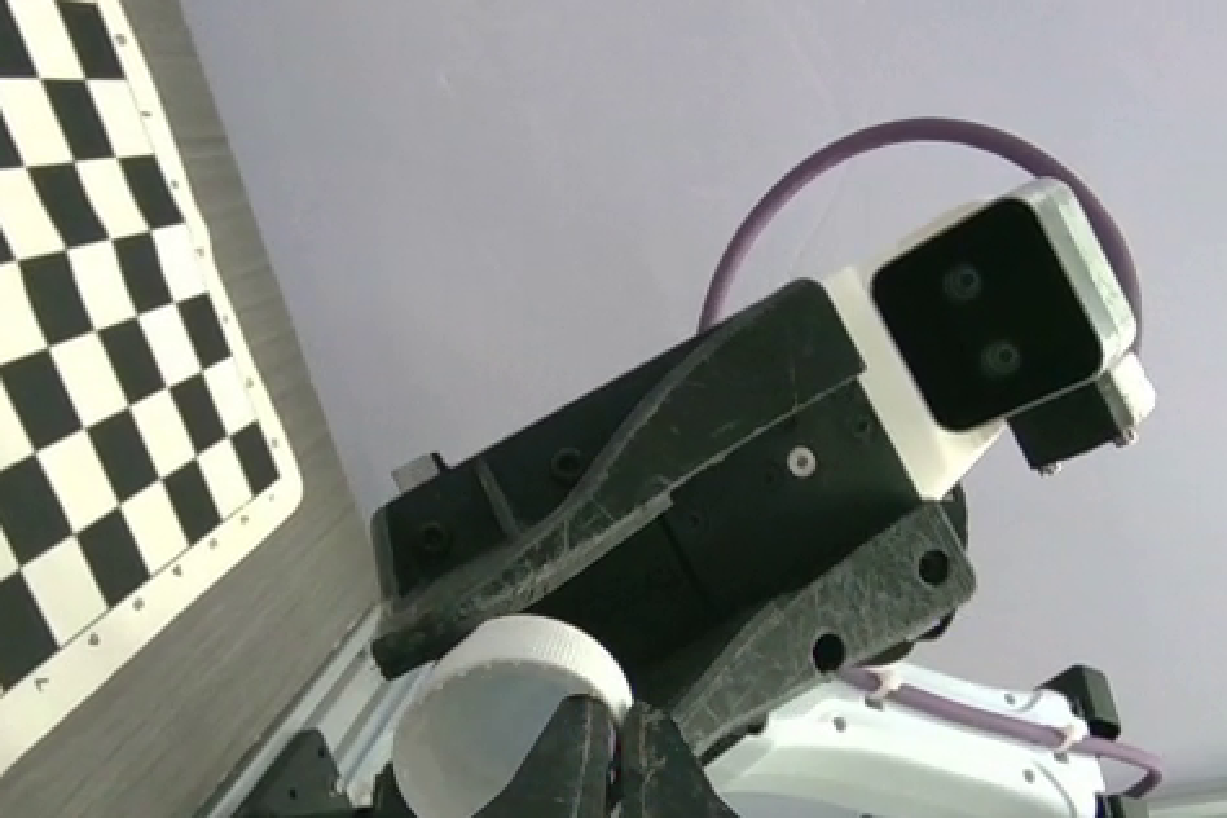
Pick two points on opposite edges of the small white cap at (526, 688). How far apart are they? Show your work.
Physical span ~ 3.4 cm
Endpoints: (396, 773), (598, 642)
Span in the image = sqrt((598 - 396)**2 + (773 - 642)**2) = 241 px
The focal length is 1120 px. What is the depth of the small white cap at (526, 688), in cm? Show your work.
Distance = focal length * physical span / span in the image = 1120 * 3.4 / 241 = 15.8 cm
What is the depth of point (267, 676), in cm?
60.9
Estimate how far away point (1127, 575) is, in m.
0.740
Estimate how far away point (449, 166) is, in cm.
68.3
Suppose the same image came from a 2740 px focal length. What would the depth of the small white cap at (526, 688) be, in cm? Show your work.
Distance = focal length * physical span / span in the image = 2740 * 3.4 / 241 = 38.7 cm
